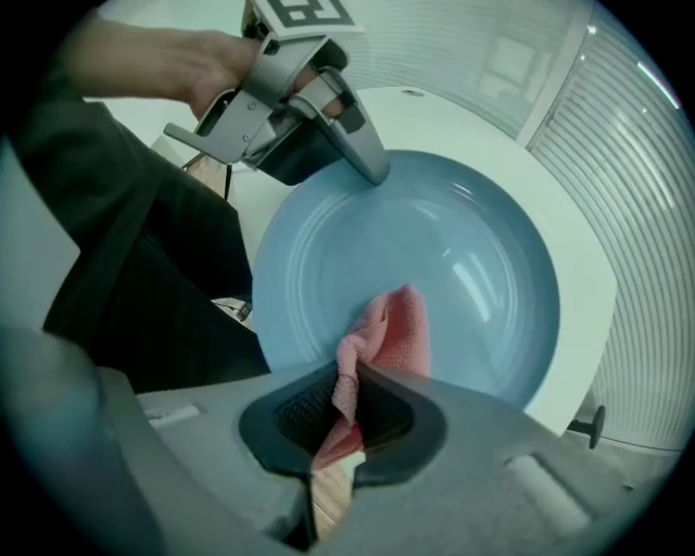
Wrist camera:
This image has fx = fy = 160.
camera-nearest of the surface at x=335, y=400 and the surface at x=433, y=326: the surface at x=335, y=400
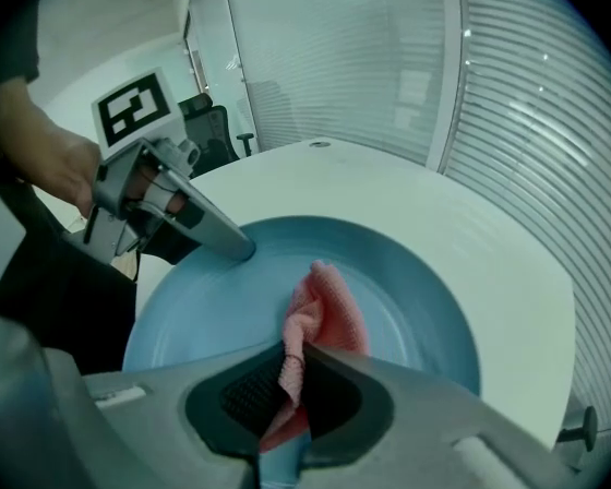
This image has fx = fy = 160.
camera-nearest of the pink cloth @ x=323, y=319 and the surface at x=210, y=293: the pink cloth @ x=323, y=319
